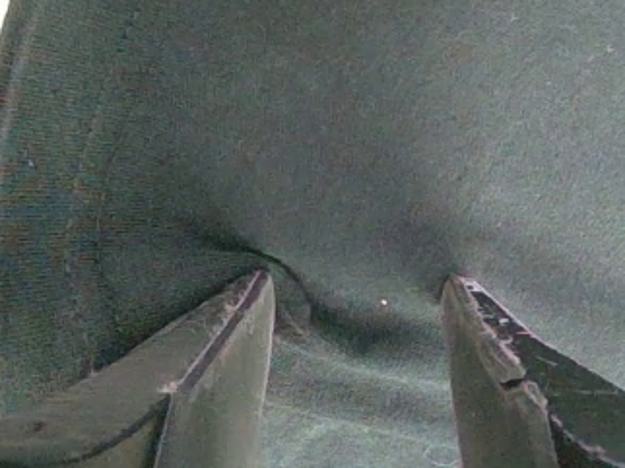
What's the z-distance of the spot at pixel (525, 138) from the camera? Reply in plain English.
The spot at pixel (525, 138) is at a depth of 0.147 metres.
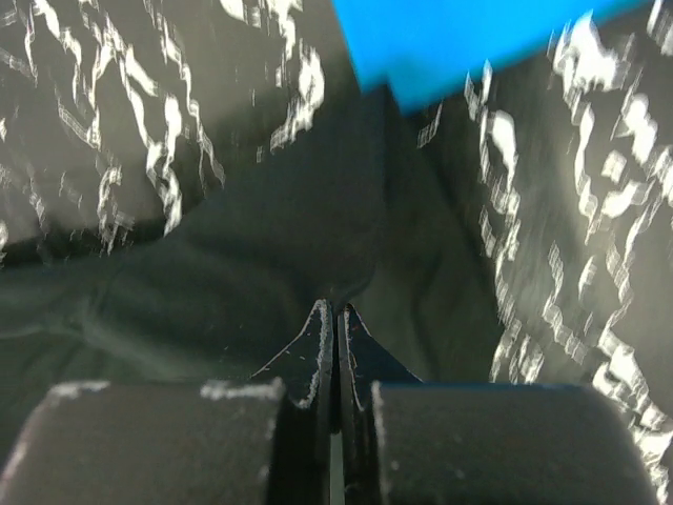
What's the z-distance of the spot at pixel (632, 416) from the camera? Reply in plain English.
The spot at pixel (632, 416) is at a depth of 0.280 metres.
